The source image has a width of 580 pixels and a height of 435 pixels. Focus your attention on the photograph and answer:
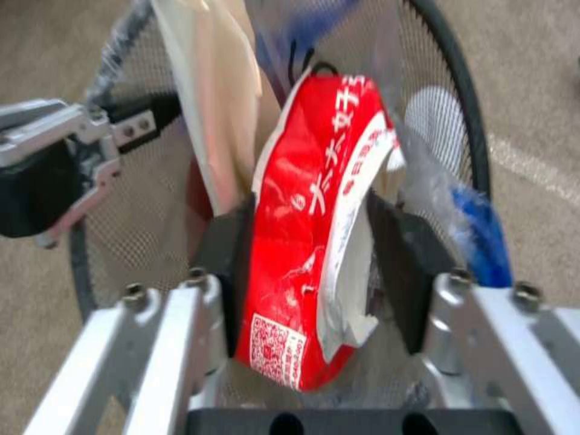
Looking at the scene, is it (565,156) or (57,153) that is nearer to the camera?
(57,153)

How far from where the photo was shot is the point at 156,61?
20.3 centimetres

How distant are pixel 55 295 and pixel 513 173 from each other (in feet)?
3.135

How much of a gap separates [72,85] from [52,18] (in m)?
0.322

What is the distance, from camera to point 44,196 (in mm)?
142

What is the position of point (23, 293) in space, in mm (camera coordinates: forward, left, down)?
(648, 592, 127)

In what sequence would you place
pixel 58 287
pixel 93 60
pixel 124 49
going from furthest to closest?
1. pixel 93 60
2. pixel 58 287
3. pixel 124 49

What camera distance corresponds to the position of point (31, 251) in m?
0.683

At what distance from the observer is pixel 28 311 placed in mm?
627

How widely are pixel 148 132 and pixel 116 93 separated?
0.026m

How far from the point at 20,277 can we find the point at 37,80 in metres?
0.516

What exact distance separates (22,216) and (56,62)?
1.070 meters

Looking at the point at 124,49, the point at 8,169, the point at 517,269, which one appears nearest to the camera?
the point at 8,169

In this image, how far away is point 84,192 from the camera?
0.161 meters

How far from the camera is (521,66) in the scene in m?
0.628

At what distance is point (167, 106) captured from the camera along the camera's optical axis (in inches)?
8.41

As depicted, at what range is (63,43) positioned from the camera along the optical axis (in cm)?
96.3

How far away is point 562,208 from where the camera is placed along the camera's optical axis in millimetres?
513

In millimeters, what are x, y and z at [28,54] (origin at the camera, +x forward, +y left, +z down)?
(963, 864, -402)

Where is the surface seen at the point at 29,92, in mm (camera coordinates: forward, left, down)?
(891, 797, -286)

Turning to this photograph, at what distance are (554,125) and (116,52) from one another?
0.733 metres

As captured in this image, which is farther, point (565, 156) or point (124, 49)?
point (565, 156)

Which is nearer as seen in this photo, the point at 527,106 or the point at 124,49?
the point at 124,49
